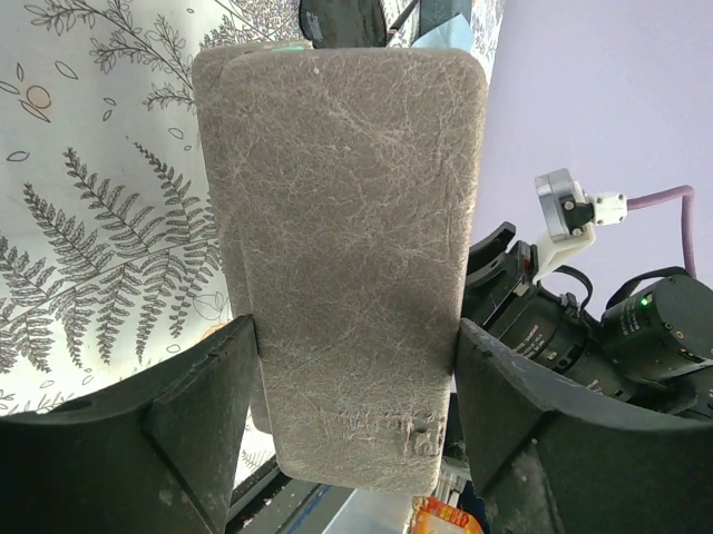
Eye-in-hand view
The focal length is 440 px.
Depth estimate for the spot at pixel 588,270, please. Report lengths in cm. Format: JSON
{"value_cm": 76.9}
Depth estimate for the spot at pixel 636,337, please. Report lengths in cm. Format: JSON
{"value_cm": 27.3}
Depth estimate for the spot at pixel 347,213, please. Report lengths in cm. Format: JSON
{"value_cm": 11.7}
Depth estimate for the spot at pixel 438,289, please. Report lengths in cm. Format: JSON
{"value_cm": 12.5}
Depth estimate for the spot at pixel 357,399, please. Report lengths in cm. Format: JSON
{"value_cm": 14.8}
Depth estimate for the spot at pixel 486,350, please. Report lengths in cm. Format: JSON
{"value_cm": 11.0}
